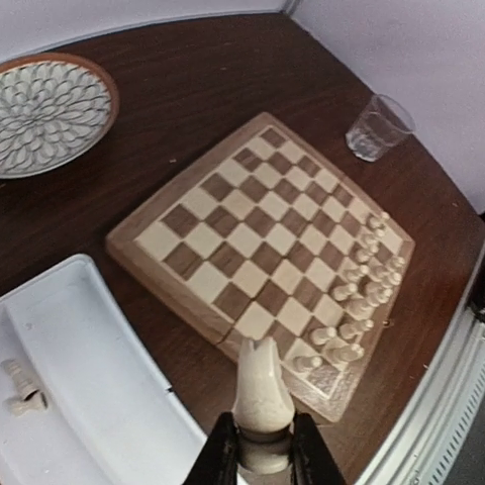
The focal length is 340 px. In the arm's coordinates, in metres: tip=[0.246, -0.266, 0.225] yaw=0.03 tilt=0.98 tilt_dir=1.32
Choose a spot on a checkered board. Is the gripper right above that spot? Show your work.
Checkered board: at (245, 243)
Spot straight below the gripper: (265, 428)
Error right in the image ≈ 0.052 m, ignoring height (the point only appears left of the landing spot because of the viewpoint)
Error up in the image ≈ 0.176 m
Image right, in the arm's axes = (cos(yaw), sin(yaw)) = (cos(0.03), sin(0.03)) = (1.000, 0.030)
Image up, in the arm's axes = (-sin(yaw), cos(yaw)) = (-0.030, 1.000)
Move = error right · image right + error up · image up = 0.052 · (1.000, 0.030) + 0.176 · (-0.030, 1.000) = (0.047, 0.178) m
Goal = tip + move = (0.246, -0.266) + (0.047, 0.178) = (0.293, -0.088) m
Length of the move = √(0.047² + 0.178²) = 0.184 m
Lined up (within 0.02 m)? 0.184 ≥ 0.02, so no
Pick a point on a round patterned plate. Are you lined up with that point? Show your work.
Round patterned plate: at (37, 110)
Spot straight below the gripper: (265, 428)
Error right in the image ≈ -0.218 m
Error up in the image ≈ 0.306 m
Image right, in the arm's axes = (cos(yaw), sin(yaw)) = (cos(0.03), sin(0.03)) = (1.000, 0.030)
Image up, in the arm's axes = (-sin(yaw), cos(yaw)) = (-0.030, 1.000)
Move = error right · image right + error up · image up = -0.218 · (1.000, 0.030) + 0.306 · (-0.030, 1.000) = (-0.227, 0.299) m
Goal = tip + move = (0.246, -0.266) + (-0.227, 0.299) = (0.019, 0.033) m
Length of the move = √((-0.227)² + 0.299²) = 0.375 m
Lined up (within 0.02 m)? 0.375 ≥ 0.02, so no
